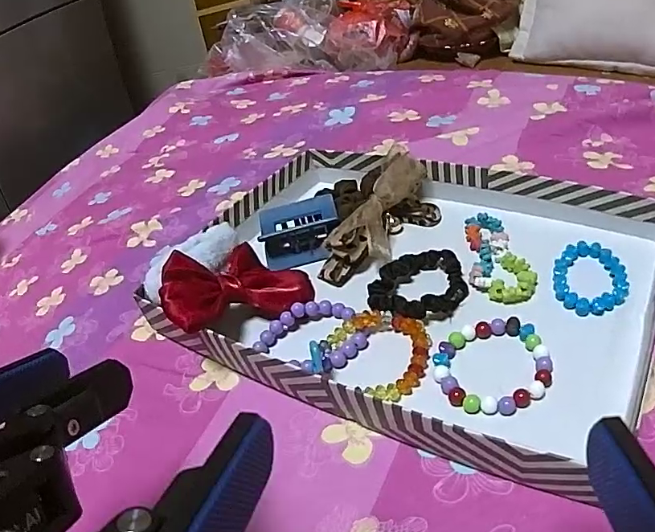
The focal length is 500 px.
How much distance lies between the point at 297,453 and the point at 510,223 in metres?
0.236

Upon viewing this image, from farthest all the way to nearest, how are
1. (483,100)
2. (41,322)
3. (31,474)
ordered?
1. (483,100)
2. (41,322)
3. (31,474)

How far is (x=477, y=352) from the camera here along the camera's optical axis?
27.3 cm

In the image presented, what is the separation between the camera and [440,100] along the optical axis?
2.040 ft

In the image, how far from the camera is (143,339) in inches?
14.22

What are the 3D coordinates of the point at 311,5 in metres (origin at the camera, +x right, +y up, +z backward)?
(-0.059, 0.580, -0.994)

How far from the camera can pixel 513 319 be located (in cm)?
27.5

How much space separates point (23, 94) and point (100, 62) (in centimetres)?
28.6

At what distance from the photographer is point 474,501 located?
8.01 inches

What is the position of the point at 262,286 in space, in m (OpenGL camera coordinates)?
(-0.046, -0.014, -0.344)

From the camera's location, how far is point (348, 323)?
0.294 m

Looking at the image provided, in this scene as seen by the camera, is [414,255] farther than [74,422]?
Yes

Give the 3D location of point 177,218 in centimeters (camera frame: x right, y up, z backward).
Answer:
(-15.8, 4.9, -49.6)

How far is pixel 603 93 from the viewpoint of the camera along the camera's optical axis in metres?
0.543

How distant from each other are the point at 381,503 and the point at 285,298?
0.515ft

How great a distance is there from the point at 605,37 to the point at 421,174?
0.639 meters

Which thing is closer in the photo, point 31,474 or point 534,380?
point 31,474

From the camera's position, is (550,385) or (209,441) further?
(209,441)

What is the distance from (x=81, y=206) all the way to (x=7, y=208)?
76.6cm

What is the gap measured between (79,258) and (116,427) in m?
0.272

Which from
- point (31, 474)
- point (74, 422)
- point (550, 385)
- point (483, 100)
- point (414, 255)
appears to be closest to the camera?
point (31, 474)

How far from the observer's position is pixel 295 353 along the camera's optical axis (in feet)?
1.007

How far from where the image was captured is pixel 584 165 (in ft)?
1.376
